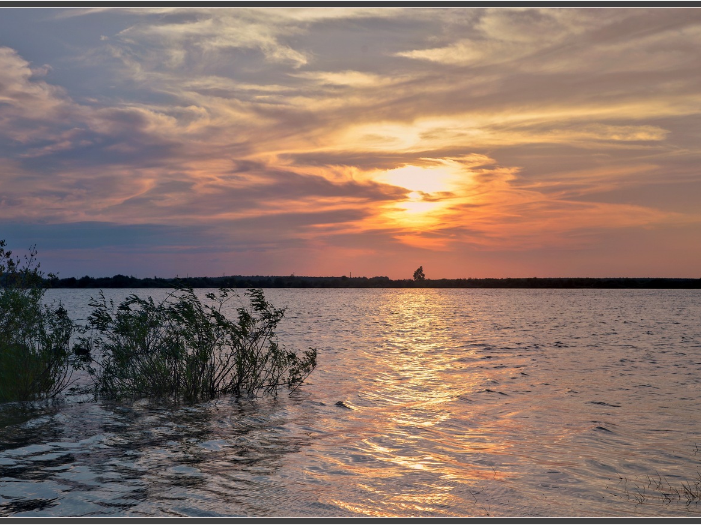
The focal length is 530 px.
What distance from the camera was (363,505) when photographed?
442 inches

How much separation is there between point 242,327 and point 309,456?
10.1 metres

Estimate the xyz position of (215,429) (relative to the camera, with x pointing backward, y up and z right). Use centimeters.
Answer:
(-1766, -566, -456)

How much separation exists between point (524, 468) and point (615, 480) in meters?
2.18

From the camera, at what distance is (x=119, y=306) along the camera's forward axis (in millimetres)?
23382

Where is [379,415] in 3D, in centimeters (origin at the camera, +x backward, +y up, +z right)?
(-2083, -607, 114)

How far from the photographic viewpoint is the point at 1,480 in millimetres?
11656

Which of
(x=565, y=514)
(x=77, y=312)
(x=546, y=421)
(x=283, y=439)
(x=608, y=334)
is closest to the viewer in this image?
(x=565, y=514)

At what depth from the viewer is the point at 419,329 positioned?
228ft

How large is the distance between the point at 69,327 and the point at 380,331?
150ft

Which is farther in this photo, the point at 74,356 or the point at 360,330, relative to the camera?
the point at 360,330

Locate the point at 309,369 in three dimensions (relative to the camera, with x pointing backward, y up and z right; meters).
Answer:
(-26.05, -5.32, -2.07)

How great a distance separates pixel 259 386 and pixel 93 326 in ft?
25.7

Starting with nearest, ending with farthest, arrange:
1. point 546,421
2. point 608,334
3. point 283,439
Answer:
point 283,439 < point 546,421 < point 608,334

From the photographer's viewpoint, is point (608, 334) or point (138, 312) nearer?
point (138, 312)

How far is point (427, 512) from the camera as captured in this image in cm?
1108

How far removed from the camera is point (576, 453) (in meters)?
15.8

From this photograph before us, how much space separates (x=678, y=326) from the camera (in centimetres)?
6943

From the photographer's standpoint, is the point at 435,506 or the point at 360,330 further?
the point at 360,330

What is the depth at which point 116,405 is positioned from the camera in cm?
2058

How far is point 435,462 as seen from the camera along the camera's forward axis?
14717mm

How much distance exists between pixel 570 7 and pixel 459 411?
1524 centimetres

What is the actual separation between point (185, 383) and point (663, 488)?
17.5 meters
